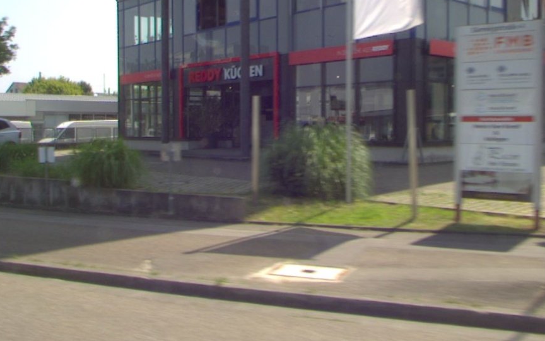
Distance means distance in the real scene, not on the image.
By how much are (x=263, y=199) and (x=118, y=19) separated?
23039 millimetres

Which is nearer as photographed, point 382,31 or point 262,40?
point 382,31

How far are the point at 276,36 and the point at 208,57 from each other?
432cm

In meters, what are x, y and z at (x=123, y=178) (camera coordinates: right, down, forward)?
(-2.96, 0.14, 12.35)

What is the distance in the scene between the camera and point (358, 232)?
922cm

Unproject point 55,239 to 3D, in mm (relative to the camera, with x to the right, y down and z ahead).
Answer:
(-3124, 957, 8952)

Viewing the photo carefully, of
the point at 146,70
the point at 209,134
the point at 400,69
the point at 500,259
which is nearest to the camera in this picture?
the point at 500,259

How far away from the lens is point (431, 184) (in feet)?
46.8

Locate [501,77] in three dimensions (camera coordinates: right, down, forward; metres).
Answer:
(3.34, -1.30, 9.03)

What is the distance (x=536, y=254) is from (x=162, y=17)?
70.4 feet

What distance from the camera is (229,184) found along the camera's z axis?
14647mm

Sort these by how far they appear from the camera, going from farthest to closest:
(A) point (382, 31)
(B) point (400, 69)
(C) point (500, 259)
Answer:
(B) point (400, 69) > (A) point (382, 31) > (C) point (500, 259)

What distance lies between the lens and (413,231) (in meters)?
9.12

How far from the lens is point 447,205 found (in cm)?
1136

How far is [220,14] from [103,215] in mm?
19204

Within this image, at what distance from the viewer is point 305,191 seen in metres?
11.7

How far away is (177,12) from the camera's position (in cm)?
2766

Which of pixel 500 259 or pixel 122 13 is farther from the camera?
pixel 122 13

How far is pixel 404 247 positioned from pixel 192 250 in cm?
272

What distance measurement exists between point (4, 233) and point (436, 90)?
1676 cm

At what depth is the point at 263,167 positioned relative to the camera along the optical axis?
1227 cm

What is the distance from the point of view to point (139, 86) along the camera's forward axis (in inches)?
1188

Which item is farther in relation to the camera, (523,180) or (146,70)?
(146,70)
